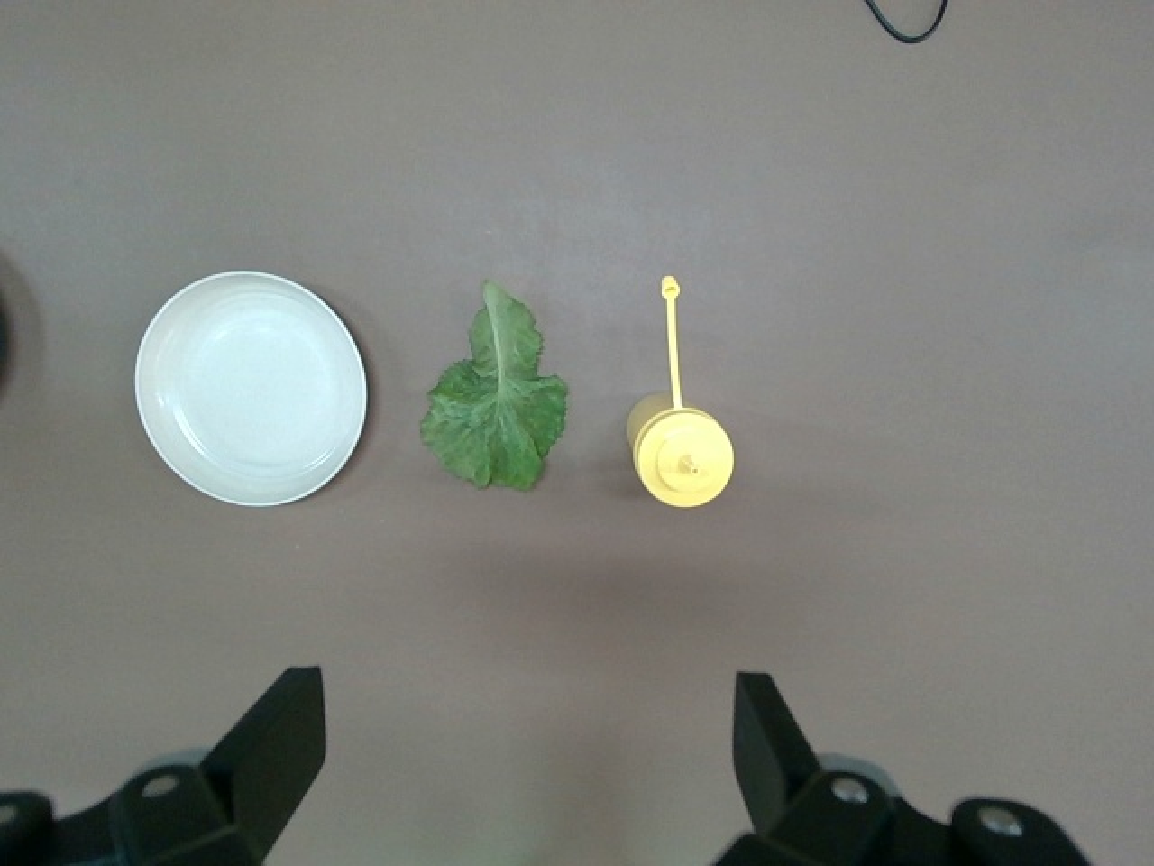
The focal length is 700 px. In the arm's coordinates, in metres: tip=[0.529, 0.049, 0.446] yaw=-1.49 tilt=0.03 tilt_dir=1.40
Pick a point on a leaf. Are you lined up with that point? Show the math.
Leaf: at (494, 419)
Going straight down, the gripper lands at: (580, 448)
Gap right in the image: about -0.072 m
Gap up in the image: about 0.027 m
Image right, in the arm's axes = (cos(yaw), sin(yaw)) = (cos(-1.49), sin(-1.49)) = (0.081, -0.997)
Image up, in the arm's axes = (-sin(yaw), cos(yaw)) = (0.997, 0.081)
Move = gap right * image right + gap up * image up = -0.072 * (0.081, -0.997) + 0.027 * (0.997, 0.081) = (0.021, 0.074) m
New position = tip + move = (0.529, 0.049) + (0.021, 0.074) = (0.550, 0.123) m
Length of the move = sqrt(0.021^2 + 0.074^2) = 0.077 m
Lined up (within 0.02 m)? 0.077 >= 0.02, so no
